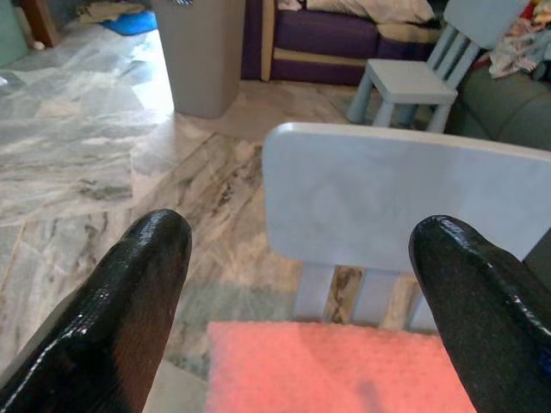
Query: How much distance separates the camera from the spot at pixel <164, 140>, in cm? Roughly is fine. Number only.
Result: 126
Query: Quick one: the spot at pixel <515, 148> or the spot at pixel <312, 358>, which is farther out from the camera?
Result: spot at pixel <312, 358>
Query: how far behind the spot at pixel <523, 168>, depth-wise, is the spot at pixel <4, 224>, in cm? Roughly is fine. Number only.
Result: 60
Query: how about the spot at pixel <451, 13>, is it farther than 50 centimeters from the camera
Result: Yes.
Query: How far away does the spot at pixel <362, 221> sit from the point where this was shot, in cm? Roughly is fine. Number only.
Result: 41
